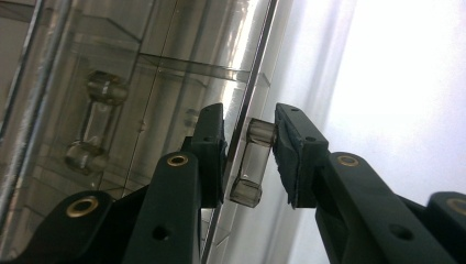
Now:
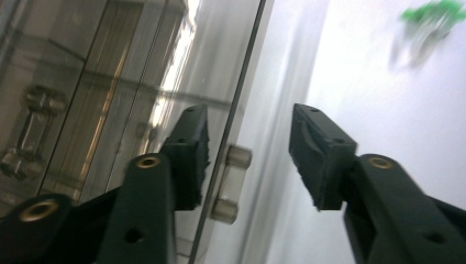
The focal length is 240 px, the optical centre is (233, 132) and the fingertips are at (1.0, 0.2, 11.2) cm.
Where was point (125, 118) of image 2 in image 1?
[176, 104]
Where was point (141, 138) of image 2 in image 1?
[189, 126]
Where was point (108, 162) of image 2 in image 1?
[156, 152]
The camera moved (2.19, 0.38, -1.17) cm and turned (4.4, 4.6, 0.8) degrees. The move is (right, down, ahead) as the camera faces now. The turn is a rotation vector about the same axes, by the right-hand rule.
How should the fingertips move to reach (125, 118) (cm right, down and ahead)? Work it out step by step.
Same point in image 1: (176, 104)
Lens distortion: small
Corrected for the turn = (176, 104) rotated by (-4.4, -4.6, -0.8) degrees = (155, 123)
Shift in x = 155 - 125 = 30 px
Pixels from centre = 155 - 233 = -78 px
Depth = (focal length * move right - pixels from centre * move ahead) / shift = (240 * 2.19 - (-78) * (-1.17)) / 30 = (525.6 - 91.26) / 30 = 434.34 / 30 = 14.5 cm
Right of the camera = (x - centre x) * depth / focal length = (125 - 233) * 14.5 / 240 = -6.5 cm
Down from the camera = (y - centre y) * depth / focal length = (118 - 132) * 14.5 / 240 = -0.8 cm
Offset = (right, down, depth) - fingertips = (-6.5, -0.8, 14.5) - (1.0, 0.2, 11.2) = (-7.5, -1.0, 3.3) cm
Is that point where the fingertips would close? no
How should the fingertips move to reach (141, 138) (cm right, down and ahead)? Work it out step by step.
Same point in image 1: (189, 126)
Lens distortion: small
Corrected for the turn = (189, 126) rotated by (-4.4, -4.6, -0.8) degrees = (169, 145)
Shift in x = 169 - 141 = 28 px
Pixels from centre = 169 - 233 = -64 px
Depth = (focal length * move right - pixels from centre * move ahead) / shift = (240 * 2.19 - (-64) * (-1.17)) / 28 = (525.6 - 74.88) / 28 = 450.72 / 28 = 16.1 cm
Right of the camera = (x - centre x) * depth / focal length = (141 - 233) * 16.1 / 240 = -6.2 cm
Down from the camera = (y - centre y) * depth / focal length = (138 - 132) * 16.1 / 240 = 0.4 cm
Offset = (right, down, depth) - fingertips = (-6.2, 0.4, 16.1) - (1.0, 0.2, 11.2) = (-7.2, 0.2, 4.9) cm
Is that point where the fingertips would close? no
